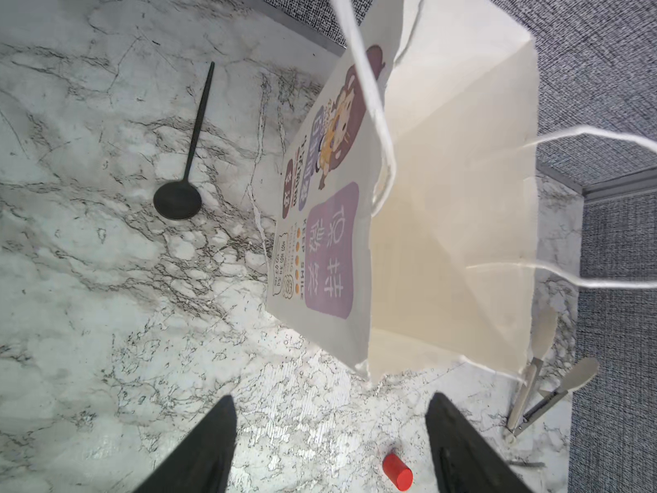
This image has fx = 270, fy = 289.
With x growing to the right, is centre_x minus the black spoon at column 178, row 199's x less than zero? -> no
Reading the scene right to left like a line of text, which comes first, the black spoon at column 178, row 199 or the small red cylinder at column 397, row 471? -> the small red cylinder
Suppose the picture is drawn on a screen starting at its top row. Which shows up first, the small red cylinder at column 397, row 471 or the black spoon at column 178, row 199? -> the black spoon
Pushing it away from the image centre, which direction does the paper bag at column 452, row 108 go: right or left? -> right
